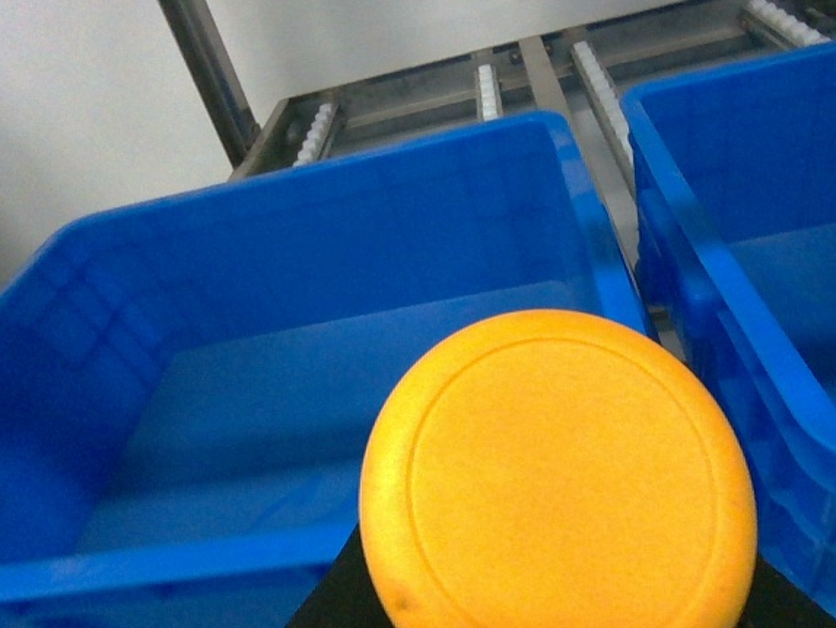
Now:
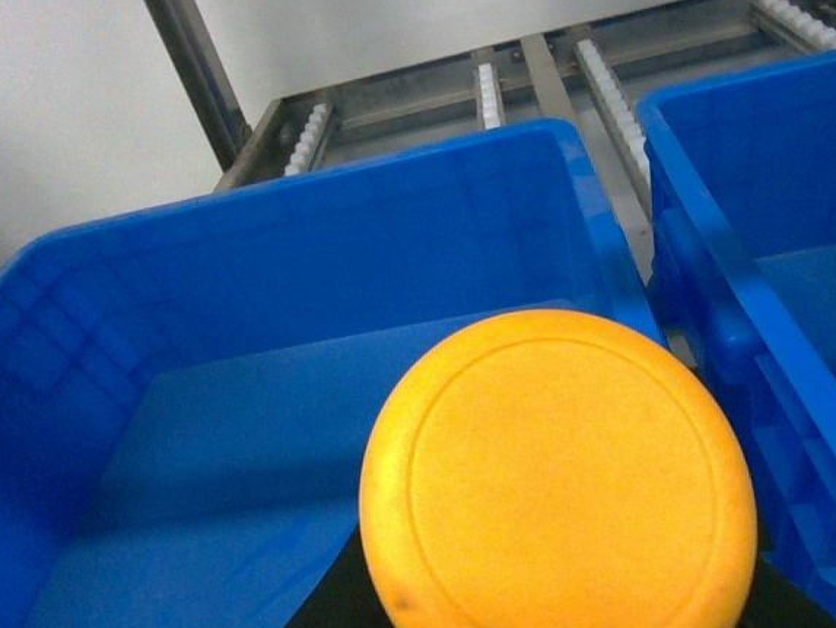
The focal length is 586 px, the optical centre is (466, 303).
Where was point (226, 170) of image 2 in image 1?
[236, 166]
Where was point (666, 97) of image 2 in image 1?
[647, 91]
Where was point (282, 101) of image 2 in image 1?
[289, 101]
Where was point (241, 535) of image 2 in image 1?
[258, 493]
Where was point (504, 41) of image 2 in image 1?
[503, 43]
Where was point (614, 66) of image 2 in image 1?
[609, 67]
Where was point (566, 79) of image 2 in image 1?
[562, 79]
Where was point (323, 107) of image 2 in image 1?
[328, 106]
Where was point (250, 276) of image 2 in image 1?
[265, 259]
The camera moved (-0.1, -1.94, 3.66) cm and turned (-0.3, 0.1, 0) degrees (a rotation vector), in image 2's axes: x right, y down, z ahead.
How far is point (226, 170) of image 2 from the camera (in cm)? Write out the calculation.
Match in image 1: (236, 166)
Lens distortion: small
With the camera's turn undone = (236, 166) rotated by (0.3, -0.1, 0) degrees = (235, 163)
Disparity in x = 235 - 226 = 9 px, too small to triangulate
Estimated depth: about 91.8 cm
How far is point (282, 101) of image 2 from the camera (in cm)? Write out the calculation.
Match in image 1: (289, 101)
Lens distortion: small
With the camera's turn undone = (289, 101) rotated by (0.3, -0.1, 0) degrees = (288, 97)
Disparity in x = 288 - 282 = 6 px, too small to triangulate
Estimated depth: about 104.0 cm
